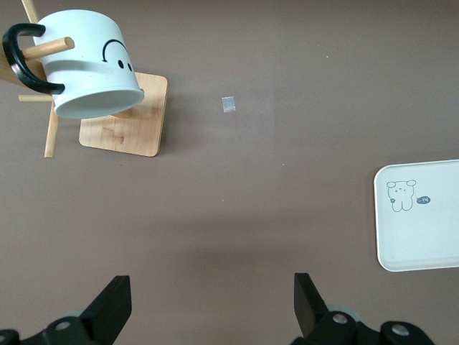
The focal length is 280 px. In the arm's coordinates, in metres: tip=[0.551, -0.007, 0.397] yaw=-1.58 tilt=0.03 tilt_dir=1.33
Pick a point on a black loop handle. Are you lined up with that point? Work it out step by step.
Black loop handle: pixel (13, 54)
Spot straight below the gripper: (232, 190)
Error right in the image ≈ -0.171 m
Error up in the image ≈ 0.160 m
Image right, in the arm's axes = (cos(yaw), sin(yaw)) = (cos(-1.58), sin(-1.58)) = (-0.009, -1.000)
Image up, in the arm's axes = (-sin(yaw), cos(yaw)) = (1.000, -0.009)
Move = error right × image right + error up × image up = -0.171 × (-0.009, -1.000) + 0.160 × (1.000, -0.009) = (0.162, 0.170) m
Target = tip + move = (0.551, -0.007) + (0.162, 0.170) = (0.713, 0.163) m
Distance to move = √(0.162² + 0.170²) = 0.235 m
Lined up (within 0.02 m)? 0.235 ≥ 0.02, so no
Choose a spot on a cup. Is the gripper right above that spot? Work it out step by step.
Cup: pixel (91, 83)
Spot straight below the gripper: (232, 190)
Error right in the image ≈ -0.124 m
Error up in the image ≈ 0.145 m
Image right, in the arm's axes = (cos(yaw), sin(yaw)) = (cos(-1.58), sin(-1.58)) = (-0.009, -1.000)
Image up, in the arm's axes = (-sin(yaw), cos(yaw)) = (1.000, -0.009)
Move = error right × image right + error up × image up = -0.124 × (-0.009, -1.000) + 0.145 × (1.000, -0.009) = (0.146, 0.123) m
Target = tip + move = (0.551, -0.007) + (0.146, 0.123) = (0.697, 0.116) m
Distance to move = √(0.146² + 0.123²) = 0.191 m
Lined up (within 0.02 m)? 0.191 ≥ 0.02, so no
